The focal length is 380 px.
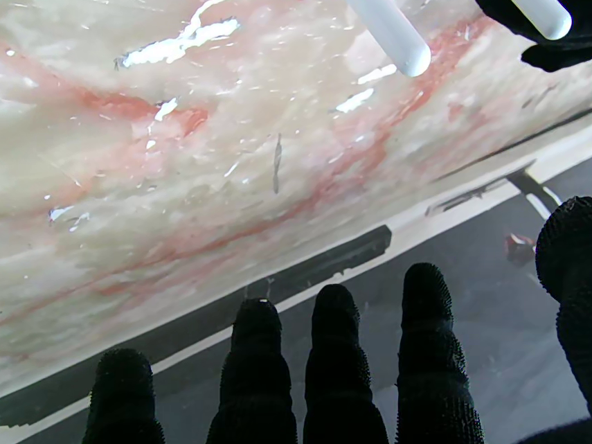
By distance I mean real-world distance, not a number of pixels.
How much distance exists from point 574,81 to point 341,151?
47.8cm

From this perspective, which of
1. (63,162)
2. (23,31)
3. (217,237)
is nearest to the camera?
(23,31)

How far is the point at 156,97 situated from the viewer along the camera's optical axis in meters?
0.209

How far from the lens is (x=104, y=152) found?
227 millimetres

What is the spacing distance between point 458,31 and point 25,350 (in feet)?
1.691

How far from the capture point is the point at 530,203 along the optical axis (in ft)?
2.160

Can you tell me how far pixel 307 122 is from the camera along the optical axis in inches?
11.80

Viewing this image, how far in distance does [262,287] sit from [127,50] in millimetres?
422

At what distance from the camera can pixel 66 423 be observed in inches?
18.47

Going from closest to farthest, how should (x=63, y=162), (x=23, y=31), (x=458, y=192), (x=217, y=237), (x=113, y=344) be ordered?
(x=23, y=31) < (x=63, y=162) < (x=217, y=237) < (x=113, y=344) < (x=458, y=192)

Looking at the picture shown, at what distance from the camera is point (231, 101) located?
0.781ft

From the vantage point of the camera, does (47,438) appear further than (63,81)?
Yes

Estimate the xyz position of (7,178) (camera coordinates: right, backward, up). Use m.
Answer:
(-0.145, -0.211, 0.022)

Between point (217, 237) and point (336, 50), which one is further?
point (217, 237)

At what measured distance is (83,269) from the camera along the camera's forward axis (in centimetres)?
33.5

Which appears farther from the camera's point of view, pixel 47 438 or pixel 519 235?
pixel 519 235

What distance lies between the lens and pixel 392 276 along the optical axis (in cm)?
57.9

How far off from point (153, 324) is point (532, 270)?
1.934ft

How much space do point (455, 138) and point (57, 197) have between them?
1.544ft

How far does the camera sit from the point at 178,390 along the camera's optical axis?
0.490 meters

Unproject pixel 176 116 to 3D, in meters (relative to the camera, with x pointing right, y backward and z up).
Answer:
(-0.067, -0.228, 0.060)

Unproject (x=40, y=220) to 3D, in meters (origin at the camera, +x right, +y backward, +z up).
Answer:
(-0.156, -0.254, 0.001)

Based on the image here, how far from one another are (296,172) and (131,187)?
0.492 ft
